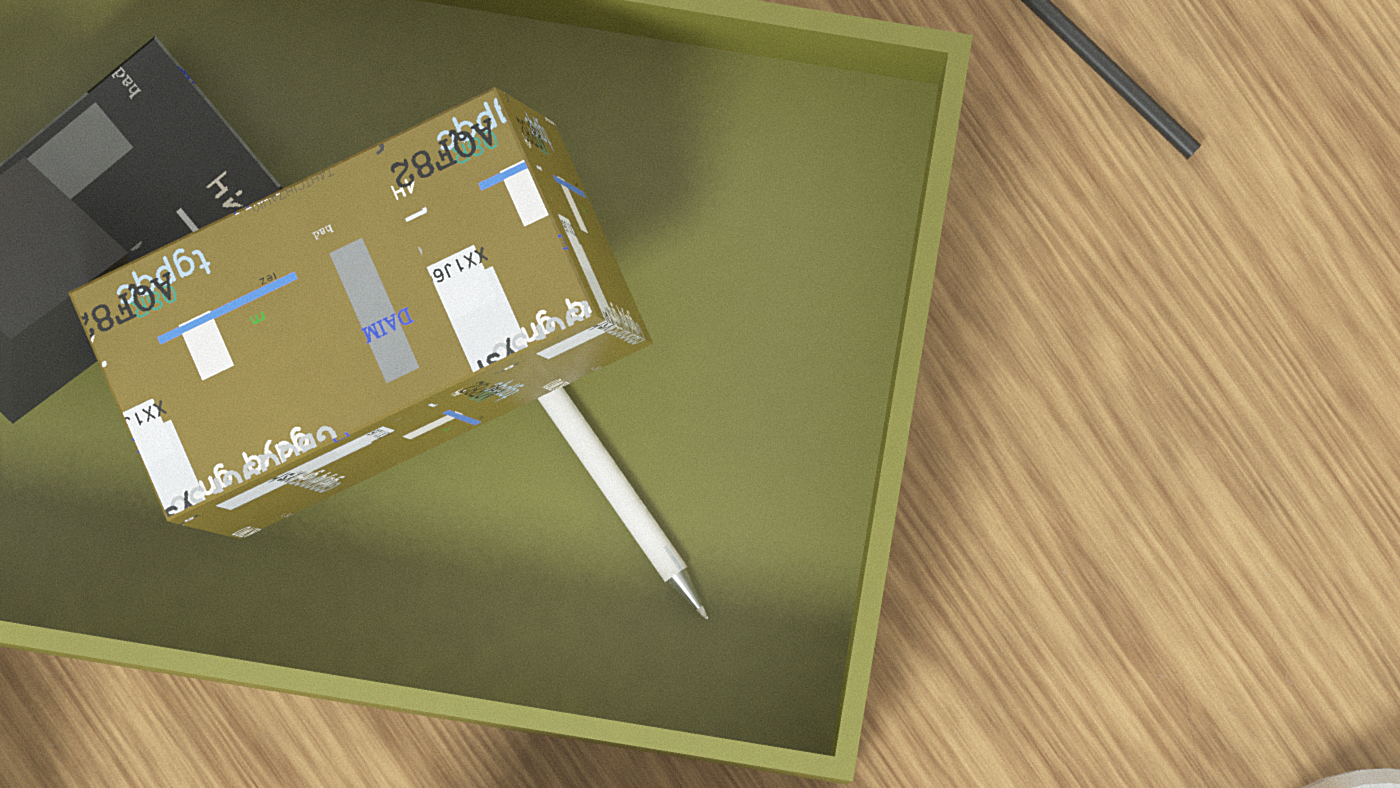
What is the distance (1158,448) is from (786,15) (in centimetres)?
16.9

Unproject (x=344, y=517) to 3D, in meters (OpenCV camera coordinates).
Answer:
(-0.098, 0.034, 1.803)

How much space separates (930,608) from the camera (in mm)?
1804

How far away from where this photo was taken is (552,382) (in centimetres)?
174.3

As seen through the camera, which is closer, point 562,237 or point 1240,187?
point 562,237

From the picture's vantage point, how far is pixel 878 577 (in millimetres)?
1729

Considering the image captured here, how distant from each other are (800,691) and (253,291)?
0.207 m

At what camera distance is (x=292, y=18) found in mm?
1812

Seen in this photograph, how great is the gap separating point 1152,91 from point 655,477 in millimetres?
174

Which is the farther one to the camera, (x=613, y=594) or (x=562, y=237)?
(x=613, y=594)

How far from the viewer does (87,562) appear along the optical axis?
1.802 metres

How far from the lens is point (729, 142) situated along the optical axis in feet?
5.938

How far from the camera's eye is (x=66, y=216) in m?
1.737

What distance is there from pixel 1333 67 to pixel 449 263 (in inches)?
10.93

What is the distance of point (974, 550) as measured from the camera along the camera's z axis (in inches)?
71.06

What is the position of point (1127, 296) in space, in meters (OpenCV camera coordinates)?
(0.118, -0.027, 1.810)
